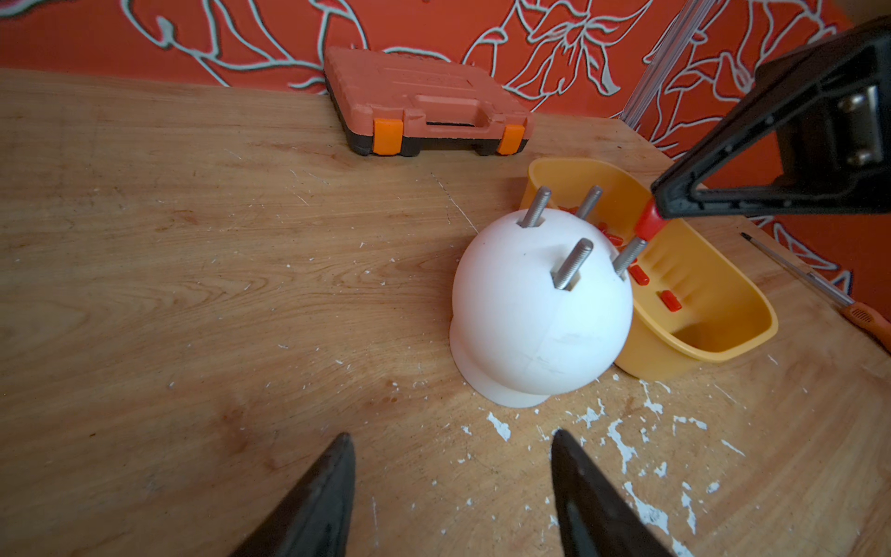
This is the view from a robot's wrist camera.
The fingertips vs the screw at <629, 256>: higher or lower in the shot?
lower
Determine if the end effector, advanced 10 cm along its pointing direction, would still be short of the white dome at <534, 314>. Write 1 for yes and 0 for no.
0
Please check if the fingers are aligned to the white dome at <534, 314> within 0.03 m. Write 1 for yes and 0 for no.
0
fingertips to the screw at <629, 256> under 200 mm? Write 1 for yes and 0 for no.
1
